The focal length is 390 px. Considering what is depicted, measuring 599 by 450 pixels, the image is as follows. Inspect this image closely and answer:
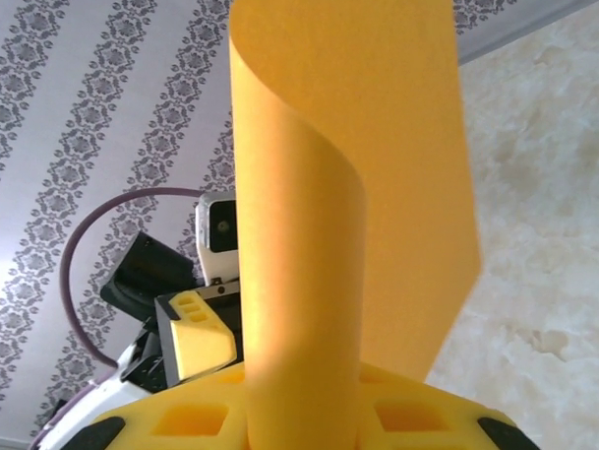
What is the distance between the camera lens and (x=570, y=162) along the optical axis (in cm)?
44.3

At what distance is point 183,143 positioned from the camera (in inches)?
30.72

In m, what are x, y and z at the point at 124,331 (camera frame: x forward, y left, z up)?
(0.777, 0.355, -0.215)

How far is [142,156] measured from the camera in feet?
2.50

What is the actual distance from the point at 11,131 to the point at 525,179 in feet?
2.79

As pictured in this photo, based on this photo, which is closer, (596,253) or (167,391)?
(167,391)

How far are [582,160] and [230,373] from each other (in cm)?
49.4

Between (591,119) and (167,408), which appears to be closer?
(167,408)

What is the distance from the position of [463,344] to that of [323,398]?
1.628 ft

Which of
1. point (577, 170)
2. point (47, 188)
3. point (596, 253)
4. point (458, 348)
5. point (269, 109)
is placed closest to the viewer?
point (269, 109)

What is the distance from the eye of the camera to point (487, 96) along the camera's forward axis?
0.64 m

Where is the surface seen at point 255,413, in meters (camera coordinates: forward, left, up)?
(0.058, 0.007, -0.028)

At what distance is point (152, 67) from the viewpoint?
2.474ft

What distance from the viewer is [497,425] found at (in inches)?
2.35

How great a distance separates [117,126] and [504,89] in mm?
688

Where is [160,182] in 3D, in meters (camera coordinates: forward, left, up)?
(0.774, 0.277, 0.085)

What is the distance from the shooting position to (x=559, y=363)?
370 millimetres

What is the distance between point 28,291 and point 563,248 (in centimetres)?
86.3

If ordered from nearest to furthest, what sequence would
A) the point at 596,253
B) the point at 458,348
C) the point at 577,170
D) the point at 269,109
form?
the point at 269,109, the point at 596,253, the point at 577,170, the point at 458,348

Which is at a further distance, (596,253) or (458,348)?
(458,348)

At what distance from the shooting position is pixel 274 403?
5.6cm

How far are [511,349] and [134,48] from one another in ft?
2.61

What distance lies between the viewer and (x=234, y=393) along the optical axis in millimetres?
71
